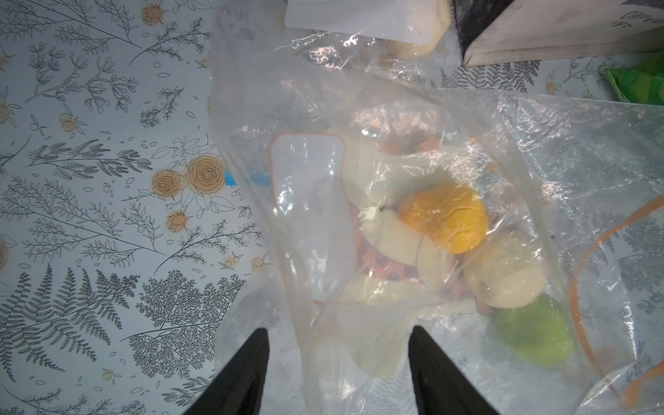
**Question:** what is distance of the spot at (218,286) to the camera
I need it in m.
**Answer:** roughly 0.254 m

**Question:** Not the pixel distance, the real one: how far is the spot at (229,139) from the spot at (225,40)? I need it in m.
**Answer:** roughly 0.100 m

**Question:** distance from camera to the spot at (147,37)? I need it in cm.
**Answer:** roughly 24.3 cm

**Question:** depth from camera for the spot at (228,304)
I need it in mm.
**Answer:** roughly 256 mm

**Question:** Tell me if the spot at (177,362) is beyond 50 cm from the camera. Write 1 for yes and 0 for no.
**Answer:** 0

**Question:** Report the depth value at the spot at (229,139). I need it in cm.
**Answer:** roughly 25.4 cm

